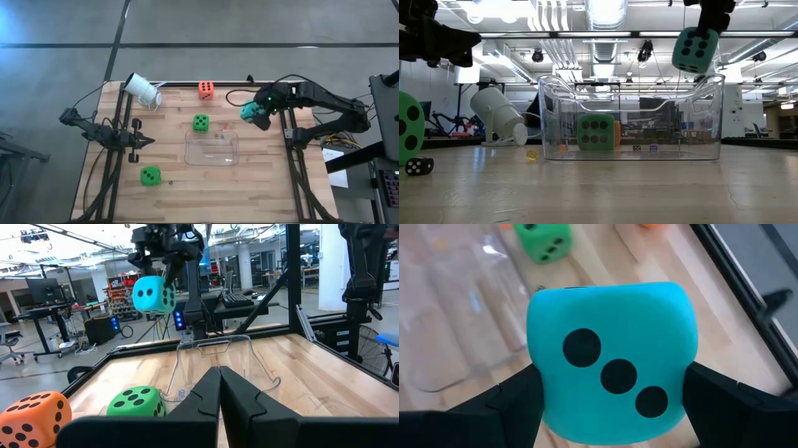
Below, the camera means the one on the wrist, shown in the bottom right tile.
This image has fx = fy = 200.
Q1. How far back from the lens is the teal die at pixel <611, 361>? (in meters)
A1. 0.09 meters or so.

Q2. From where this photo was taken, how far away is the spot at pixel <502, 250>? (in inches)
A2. Looks like 14 inches.

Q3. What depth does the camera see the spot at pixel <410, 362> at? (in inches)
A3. Approximately 13 inches.

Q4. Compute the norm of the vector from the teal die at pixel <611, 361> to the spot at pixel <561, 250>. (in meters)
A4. 0.31 meters

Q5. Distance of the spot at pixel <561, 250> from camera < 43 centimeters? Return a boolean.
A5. True

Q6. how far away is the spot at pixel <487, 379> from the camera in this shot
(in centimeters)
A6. Around 34 centimeters.

